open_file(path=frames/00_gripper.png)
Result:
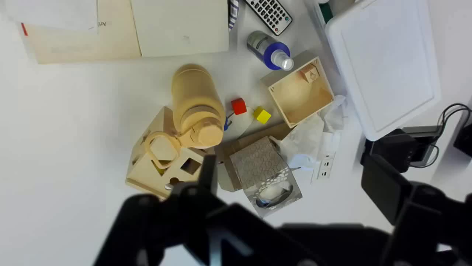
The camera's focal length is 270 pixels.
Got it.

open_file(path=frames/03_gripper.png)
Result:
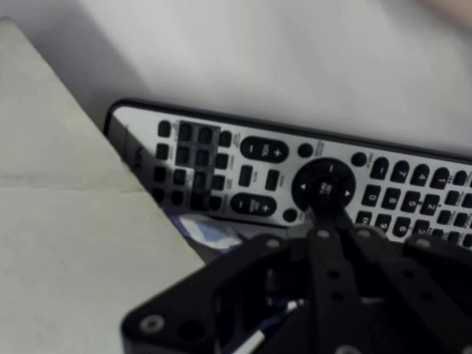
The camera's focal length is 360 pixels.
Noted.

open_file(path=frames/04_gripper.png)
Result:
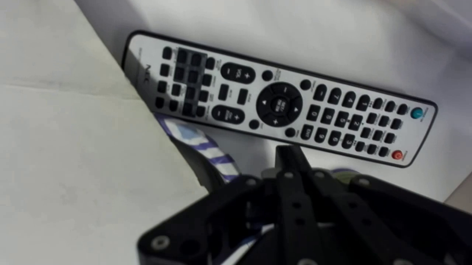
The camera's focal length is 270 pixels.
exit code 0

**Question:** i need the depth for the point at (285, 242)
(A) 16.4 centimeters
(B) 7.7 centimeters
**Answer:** B

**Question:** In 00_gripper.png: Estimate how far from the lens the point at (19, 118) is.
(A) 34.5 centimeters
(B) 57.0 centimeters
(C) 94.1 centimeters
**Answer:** B

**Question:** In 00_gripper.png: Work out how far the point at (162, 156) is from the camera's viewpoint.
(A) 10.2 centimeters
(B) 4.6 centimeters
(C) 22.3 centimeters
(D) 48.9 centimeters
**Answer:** D

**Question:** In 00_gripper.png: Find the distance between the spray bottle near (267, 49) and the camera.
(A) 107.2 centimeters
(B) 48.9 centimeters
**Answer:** B

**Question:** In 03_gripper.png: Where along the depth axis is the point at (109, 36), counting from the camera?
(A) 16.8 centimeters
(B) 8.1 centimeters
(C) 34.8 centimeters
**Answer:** A

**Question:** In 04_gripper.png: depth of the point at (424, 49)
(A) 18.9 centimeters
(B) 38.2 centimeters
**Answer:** A

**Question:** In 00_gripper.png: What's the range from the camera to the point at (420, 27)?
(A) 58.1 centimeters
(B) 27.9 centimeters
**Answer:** A

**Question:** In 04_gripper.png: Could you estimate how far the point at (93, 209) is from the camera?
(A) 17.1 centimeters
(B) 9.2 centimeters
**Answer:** A

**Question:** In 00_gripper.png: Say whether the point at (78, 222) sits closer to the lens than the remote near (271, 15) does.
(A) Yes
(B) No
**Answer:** B

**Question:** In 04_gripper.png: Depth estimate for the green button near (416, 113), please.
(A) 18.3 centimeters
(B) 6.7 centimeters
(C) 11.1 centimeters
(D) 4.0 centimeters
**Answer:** A

